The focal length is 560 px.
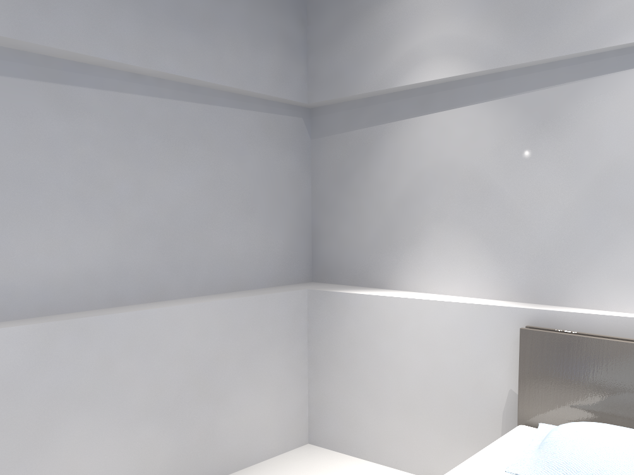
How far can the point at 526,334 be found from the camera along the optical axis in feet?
7.88

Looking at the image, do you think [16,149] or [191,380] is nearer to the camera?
[16,149]

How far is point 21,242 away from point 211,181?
1.00m

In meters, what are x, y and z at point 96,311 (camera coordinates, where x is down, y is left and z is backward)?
(0.33, 0.98, -2.49)

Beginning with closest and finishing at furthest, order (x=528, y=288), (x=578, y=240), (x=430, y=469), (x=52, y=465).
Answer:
1. (x=52, y=465)
2. (x=578, y=240)
3. (x=528, y=288)
4. (x=430, y=469)

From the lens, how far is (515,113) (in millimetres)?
2633

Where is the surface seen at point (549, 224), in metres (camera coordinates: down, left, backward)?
(-0.06, -1.06, -2.54)

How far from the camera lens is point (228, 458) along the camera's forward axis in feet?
9.36

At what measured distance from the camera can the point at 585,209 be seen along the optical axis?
2.43m

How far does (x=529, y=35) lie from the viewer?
2507 millimetres

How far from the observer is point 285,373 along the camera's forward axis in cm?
311

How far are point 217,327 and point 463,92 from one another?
1.70 m

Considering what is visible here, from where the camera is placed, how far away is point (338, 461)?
3.00 m

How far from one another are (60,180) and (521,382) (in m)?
2.17

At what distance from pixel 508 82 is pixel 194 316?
6.12 ft

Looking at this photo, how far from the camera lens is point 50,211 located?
2379 mm

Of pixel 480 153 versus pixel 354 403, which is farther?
pixel 354 403

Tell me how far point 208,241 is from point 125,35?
108 cm

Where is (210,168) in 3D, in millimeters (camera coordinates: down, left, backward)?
(-369, 566, -2979)

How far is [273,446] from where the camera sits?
10.0 ft

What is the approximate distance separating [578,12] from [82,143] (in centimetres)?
221

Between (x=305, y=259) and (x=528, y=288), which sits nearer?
(x=528, y=288)

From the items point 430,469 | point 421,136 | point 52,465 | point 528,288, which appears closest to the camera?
point 52,465
